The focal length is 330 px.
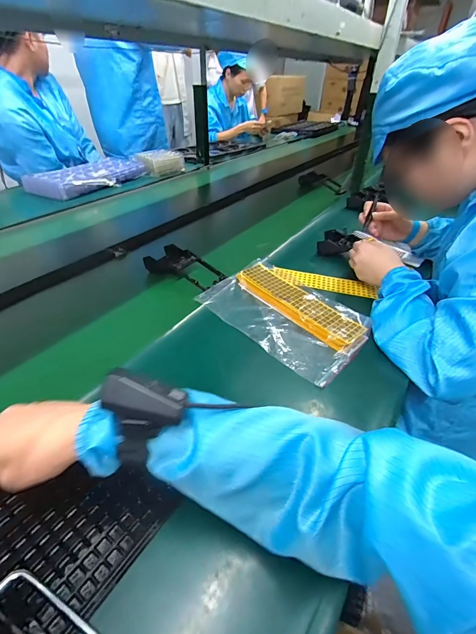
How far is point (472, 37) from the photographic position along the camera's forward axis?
1.411 ft

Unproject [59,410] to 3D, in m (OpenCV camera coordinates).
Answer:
(-0.166, 0.087, 0.305)

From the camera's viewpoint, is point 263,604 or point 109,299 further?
point 109,299

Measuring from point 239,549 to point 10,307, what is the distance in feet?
2.00

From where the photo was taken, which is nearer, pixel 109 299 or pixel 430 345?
pixel 430 345

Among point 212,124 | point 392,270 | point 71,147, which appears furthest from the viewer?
point 212,124

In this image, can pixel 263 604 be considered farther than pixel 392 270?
No

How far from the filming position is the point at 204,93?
49.85 inches

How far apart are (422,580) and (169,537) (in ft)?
0.76

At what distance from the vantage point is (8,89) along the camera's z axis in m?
1.20

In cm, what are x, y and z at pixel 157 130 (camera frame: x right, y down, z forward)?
(-43.2, -100.6, 174.6)

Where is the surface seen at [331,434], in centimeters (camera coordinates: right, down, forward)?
(7.9, 9.9, 27.5)

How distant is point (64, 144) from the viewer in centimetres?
140.8

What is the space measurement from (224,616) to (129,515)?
122 mm

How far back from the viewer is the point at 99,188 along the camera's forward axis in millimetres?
1140

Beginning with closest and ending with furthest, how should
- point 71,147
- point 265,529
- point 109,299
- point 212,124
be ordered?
point 265,529, point 109,299, point 71,147, point 212,124

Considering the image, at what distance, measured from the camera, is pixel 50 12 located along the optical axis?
1.27 metres

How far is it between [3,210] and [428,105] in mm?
1969

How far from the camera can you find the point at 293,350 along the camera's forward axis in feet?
1.72

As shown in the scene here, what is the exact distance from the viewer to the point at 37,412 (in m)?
0.30

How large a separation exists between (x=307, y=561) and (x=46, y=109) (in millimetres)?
1744

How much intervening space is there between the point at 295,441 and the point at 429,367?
0.31 metres

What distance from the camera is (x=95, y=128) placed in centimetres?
176.5
